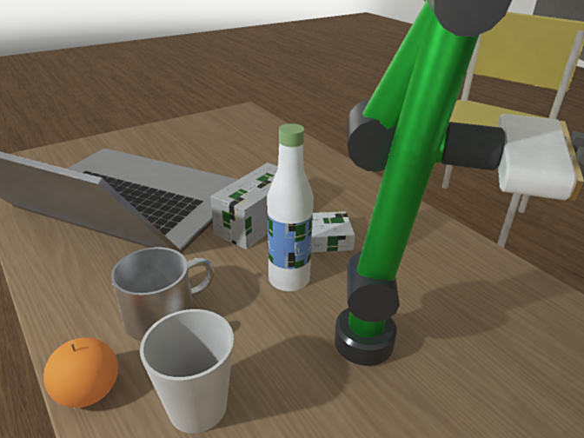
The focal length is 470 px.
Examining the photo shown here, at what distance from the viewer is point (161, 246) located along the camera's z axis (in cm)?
71.0

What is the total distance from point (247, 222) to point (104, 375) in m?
0.301

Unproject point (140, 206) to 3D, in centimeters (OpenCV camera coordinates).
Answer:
(-26.0, -2.2, 81.7)

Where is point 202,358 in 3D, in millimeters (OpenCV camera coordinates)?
(-97, 151, 516)

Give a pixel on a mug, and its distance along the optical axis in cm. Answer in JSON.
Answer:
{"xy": [152, 277], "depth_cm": 63.6}

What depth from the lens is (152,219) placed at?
785 mm

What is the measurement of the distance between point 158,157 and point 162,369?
60.2cm

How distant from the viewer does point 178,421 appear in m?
0.473

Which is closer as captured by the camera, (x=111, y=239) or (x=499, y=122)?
(x=499, y=122)

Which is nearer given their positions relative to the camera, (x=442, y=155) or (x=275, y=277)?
(x=442, y=155)

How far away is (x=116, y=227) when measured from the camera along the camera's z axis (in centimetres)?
69.9

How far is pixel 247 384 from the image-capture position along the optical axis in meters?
0.535

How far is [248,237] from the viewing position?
0.733 m

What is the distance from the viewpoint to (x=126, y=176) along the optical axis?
0.905 metres

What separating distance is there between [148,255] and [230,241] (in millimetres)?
165

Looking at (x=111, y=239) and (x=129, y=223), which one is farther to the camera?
(x=111, y=239)

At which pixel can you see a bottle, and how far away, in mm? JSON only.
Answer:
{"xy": [289, 215], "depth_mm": 593}

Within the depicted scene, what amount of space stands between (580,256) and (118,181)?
73.61 inches

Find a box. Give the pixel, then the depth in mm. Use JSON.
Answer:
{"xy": [243, 208], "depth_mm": 704}

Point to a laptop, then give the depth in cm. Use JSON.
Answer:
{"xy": [91, 196], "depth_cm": 59.3}

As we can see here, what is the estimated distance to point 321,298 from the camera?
652 mm
